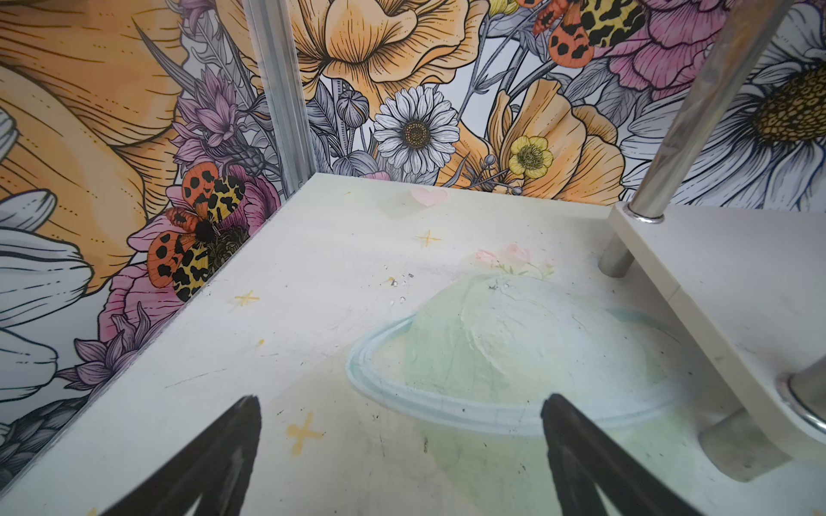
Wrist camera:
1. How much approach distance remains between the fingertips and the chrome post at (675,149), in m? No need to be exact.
around 0.16 meters
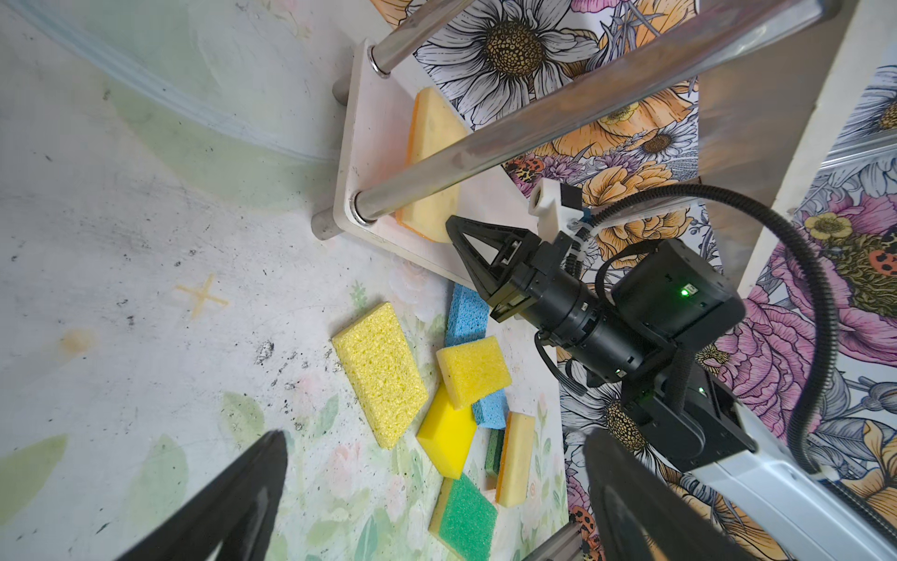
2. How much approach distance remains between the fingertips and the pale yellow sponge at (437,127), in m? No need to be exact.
around 0.25 meters
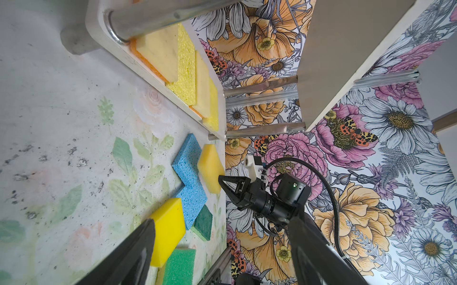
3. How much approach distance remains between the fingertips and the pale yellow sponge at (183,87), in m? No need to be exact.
around 0.21 meters
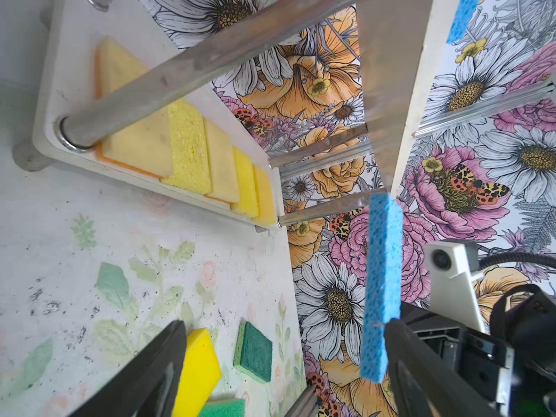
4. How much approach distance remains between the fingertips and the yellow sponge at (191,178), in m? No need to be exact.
around 0.22 meters
